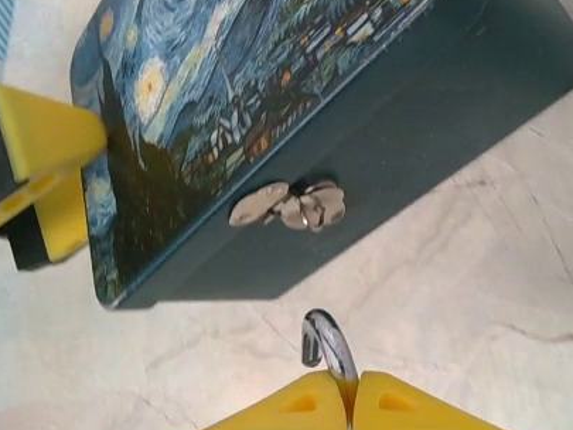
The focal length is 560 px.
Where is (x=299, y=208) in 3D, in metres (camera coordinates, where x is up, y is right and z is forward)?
(0.002, 0.004, 0.168)

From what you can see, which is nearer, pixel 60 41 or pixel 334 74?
pixel 334 74

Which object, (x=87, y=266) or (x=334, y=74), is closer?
(x=334, y=74)

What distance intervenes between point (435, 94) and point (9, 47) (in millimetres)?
649

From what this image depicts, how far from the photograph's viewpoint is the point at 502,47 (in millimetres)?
126

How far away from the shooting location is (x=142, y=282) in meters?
0.187

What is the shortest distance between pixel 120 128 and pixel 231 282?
70 mm

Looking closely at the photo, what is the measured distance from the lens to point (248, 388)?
10.18 inches

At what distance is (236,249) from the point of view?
7.30 inches

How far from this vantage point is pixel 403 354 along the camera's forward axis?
19.4 centimetres

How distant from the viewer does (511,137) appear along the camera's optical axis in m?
0.169

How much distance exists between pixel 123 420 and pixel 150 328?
62mm

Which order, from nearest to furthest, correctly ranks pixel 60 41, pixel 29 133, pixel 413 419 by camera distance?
pixel 413 419, pixel 29 133, pixel 60 41

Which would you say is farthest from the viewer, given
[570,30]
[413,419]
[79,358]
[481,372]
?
[79,358]

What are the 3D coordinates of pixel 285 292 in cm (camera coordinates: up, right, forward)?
(-3.3, 0.0, 24.4)

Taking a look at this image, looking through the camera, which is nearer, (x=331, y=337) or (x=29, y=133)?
(x=331, y=337)

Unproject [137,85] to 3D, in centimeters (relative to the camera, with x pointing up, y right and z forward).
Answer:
(4.7, -5.3, 20.3)

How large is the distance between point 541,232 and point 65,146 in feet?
0.538

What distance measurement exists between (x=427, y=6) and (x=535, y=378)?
11.2cm

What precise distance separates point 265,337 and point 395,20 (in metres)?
0.173

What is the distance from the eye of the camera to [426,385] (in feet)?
0.608

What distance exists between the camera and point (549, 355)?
0.154 metres

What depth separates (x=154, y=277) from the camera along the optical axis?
185mm
